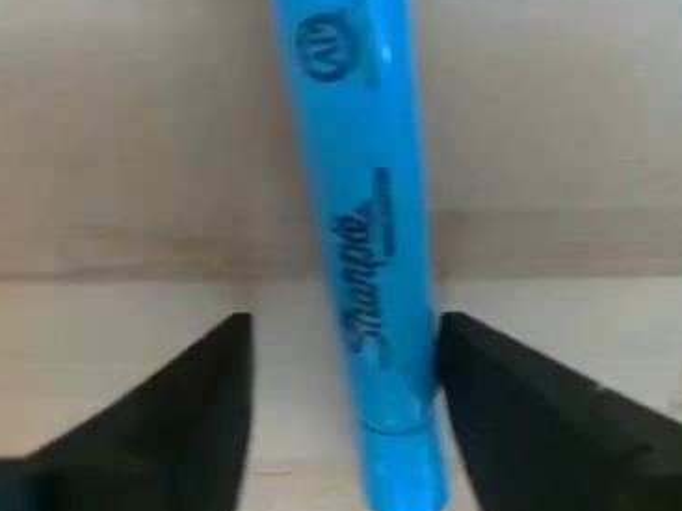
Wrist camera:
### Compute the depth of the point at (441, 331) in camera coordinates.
It's 10.9 cm away.

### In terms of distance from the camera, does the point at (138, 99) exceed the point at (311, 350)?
No.

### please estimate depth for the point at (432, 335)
Roughly 10.2 cm from the viewpoint.

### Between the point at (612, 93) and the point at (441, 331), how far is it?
4.8 cm

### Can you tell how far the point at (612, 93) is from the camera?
I'd say 9.9 cm.

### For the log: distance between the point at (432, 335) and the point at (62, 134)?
The distance is about 6.9 cm.

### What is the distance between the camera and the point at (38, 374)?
The camera is 11.8 cm from the point at (38, 374).

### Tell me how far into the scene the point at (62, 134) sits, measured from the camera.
Roughly 9.3 cm from the viewpoint.

